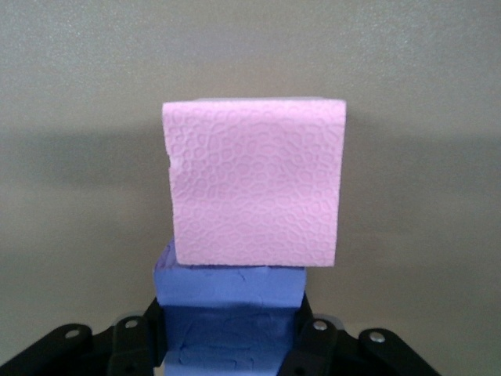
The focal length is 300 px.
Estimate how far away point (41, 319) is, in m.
0.204
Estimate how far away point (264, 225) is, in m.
0.111
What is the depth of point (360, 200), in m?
0.167
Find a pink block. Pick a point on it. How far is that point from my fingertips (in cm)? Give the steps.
Where the fingertips would meet: pixel (233, 306), depth ≈ 16.4 cm
Pink block: pixel (256, 164), depth ≈ 10.4 cm
Ahead = object depth − fingertip depth = 10.4 − 16.4 = -6.0 cm
Right of the fingertips ≈ 1.1 cm
Down from the fingertips ≈ -7.2 cm
Total distance = √(ahead² + right² + down²) = √((-6.0)² + 1.1² + (-7.2)²) = 9.4 cm
